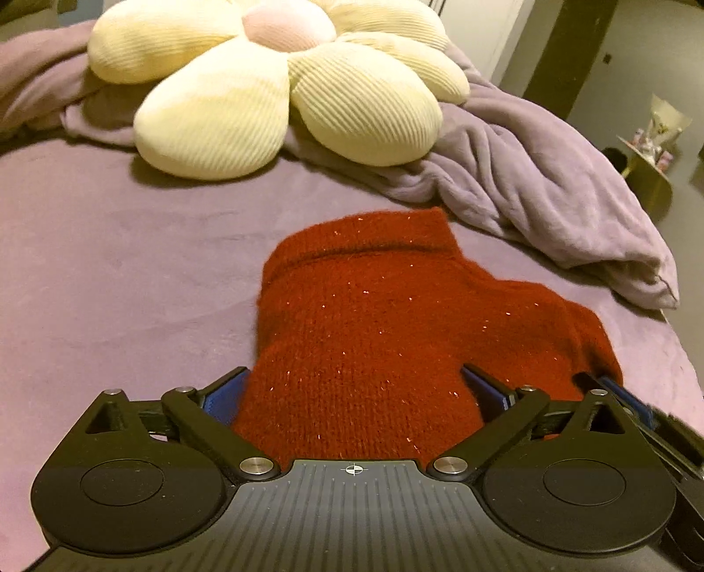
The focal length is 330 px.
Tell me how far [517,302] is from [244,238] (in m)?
0.19

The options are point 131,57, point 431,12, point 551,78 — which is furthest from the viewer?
point 551,78

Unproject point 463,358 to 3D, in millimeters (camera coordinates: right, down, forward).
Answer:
(51, 31, 144)

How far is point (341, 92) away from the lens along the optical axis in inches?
11.24

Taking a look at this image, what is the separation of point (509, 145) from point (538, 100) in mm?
3311

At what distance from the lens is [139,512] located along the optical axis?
4.0 centimetres

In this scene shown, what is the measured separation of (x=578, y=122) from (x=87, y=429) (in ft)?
10.28

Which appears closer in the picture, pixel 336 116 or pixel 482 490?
pixel 482 490

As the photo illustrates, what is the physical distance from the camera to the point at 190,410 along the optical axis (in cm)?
8.1

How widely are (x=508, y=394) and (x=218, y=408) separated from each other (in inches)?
3.89

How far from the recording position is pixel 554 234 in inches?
11.58

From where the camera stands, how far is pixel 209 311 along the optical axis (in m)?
0.19

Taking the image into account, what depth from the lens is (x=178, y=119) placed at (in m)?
0.25

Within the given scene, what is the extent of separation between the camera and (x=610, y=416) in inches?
2.71

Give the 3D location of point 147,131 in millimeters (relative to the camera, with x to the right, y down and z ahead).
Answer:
(-195, -151, 242)

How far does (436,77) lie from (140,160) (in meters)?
0.37

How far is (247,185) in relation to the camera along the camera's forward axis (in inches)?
11.30

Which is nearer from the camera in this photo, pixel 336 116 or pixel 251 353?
pixel 251 353

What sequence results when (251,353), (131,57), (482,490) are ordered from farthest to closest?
(131,57) > (251,353) > (482,490)

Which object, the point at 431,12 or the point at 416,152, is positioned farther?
the point at 431,12

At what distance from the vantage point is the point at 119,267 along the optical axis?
193 millimetres

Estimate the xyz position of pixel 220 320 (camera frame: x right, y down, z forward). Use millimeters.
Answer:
(-79, 18, 186)

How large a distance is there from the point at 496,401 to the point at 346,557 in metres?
0.08
